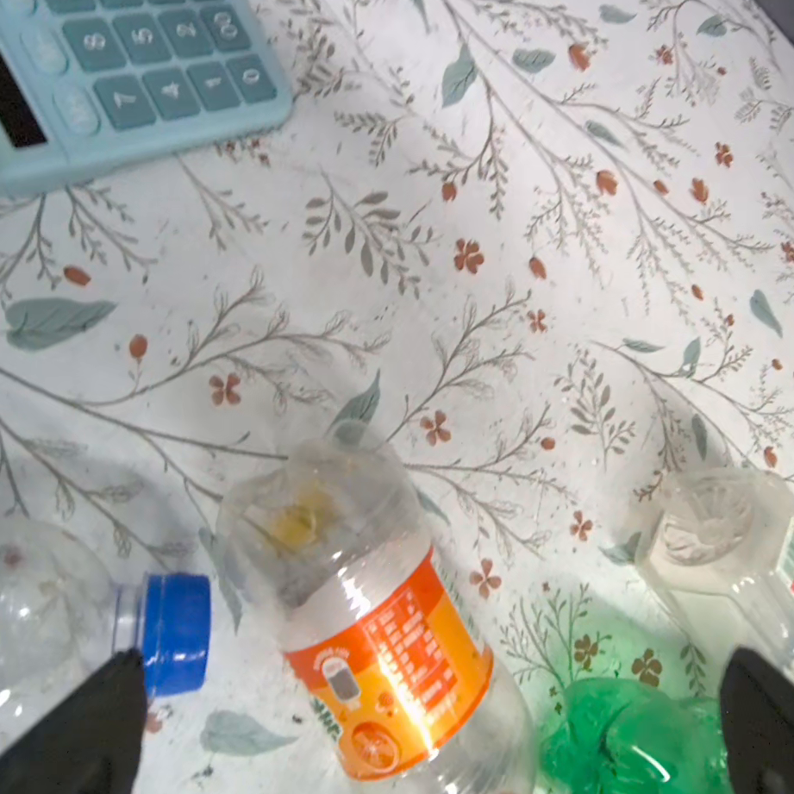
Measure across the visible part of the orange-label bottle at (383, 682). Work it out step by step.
Actual size ~ 4.5 cm
Edges: (330, 715), (471, 630)
Size in the image = sqrt((471 - 330)**2 + (715 - 630)**2) = 165 px
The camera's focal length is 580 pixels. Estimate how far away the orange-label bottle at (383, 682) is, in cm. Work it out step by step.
Distance from the camera = focal length * actual size / size in the image = 580 * 4.5 / 165 = 15.8 cm
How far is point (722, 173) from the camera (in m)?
0.37
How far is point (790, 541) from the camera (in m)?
0.23
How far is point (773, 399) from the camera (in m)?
0.34
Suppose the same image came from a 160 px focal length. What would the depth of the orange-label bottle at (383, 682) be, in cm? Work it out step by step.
Distance from the camera = focal length * actual size / size in the image = 160 * 4.5 / 165 = 4.4 cm
